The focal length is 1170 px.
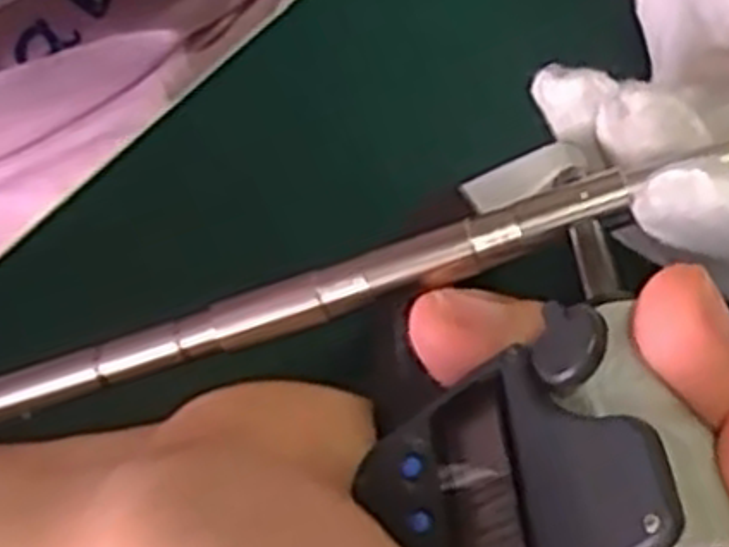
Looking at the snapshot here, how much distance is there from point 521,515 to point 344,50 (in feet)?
0.50

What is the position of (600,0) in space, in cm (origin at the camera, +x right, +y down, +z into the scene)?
(5.7, -6.6, 27.6)

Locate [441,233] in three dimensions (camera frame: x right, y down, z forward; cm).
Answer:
(1.3, -0.7, 19.9)

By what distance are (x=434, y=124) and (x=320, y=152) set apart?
2.8cm

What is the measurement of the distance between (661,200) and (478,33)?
113 mm

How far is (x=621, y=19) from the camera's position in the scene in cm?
27.3

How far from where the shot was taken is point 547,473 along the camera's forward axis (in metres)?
0.16

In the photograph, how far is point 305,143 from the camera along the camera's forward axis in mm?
285

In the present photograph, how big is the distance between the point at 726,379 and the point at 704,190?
0.106ft

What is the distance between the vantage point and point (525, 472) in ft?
0.53

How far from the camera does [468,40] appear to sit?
0.28 meters

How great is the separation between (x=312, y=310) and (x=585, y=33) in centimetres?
11.3

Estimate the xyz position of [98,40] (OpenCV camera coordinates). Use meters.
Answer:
(-0.075, -0.068, 0.356)

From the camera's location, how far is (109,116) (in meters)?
0.39

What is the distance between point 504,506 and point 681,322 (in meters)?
0.04

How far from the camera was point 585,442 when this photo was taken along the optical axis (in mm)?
156

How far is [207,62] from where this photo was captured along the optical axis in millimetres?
390

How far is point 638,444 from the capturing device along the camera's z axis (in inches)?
5.86
